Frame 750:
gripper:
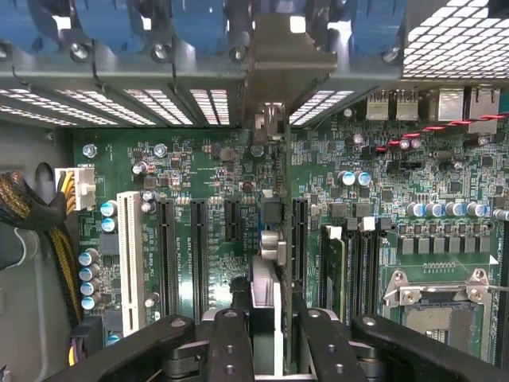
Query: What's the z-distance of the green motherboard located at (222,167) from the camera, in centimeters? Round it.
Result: It's about 19 centimeters away.
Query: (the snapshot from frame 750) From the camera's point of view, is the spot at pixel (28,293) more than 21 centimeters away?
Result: No.
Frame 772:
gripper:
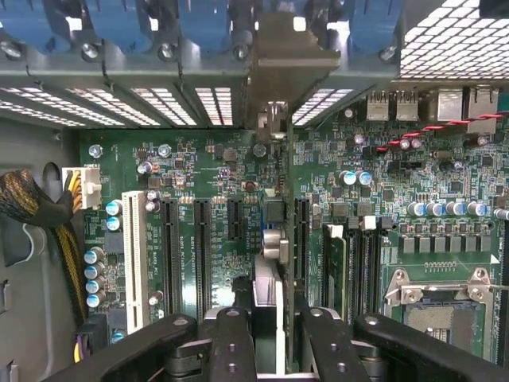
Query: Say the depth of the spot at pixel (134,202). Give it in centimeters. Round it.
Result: 18 centimeters from the camera.
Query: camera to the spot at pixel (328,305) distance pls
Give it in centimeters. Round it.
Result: Close to 20 centimeters.
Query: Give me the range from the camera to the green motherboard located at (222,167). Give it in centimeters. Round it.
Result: Around 19 centimeters.
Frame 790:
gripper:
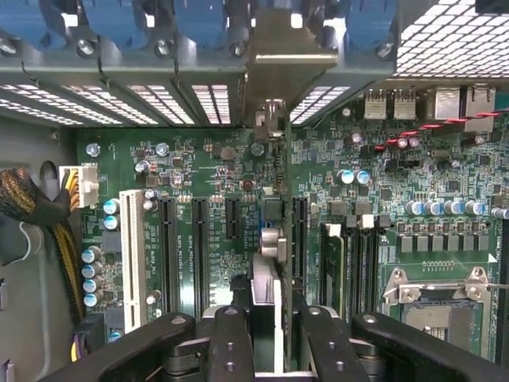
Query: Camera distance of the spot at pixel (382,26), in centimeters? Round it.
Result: 8 centimeters.
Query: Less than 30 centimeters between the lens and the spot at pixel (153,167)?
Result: Yes.
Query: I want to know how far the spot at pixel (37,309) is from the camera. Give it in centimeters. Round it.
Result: 16 centimeters.
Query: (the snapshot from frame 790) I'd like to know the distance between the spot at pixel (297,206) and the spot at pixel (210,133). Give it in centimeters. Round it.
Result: Looks like 7 centimeters.
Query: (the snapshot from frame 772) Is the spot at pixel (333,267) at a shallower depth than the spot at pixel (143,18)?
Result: No.
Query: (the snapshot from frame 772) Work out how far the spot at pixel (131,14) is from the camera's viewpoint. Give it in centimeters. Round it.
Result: About 7 centimeters.
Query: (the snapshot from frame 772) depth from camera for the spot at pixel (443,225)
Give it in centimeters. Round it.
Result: 20 centimeters.
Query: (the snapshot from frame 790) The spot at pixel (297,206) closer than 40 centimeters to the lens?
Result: Yes.
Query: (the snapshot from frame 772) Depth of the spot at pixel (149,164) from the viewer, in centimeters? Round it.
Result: Its depth is about 19 centimeters.
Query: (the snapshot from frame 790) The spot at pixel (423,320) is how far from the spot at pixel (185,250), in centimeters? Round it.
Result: 16 centimeters
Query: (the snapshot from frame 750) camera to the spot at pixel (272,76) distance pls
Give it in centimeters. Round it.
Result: About 9 centimeters.
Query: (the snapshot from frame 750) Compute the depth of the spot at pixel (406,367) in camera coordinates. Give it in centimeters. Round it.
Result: I'd estimate 9 centimeters.
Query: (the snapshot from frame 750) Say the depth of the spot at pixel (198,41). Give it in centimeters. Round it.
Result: About 7 centimeters.
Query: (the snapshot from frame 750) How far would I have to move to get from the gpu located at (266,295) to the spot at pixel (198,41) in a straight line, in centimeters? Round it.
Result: Estimated: 9 centimeters.
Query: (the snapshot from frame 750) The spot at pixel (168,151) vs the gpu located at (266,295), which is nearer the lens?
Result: It looks like the gpu located at (266,295) is nearer.
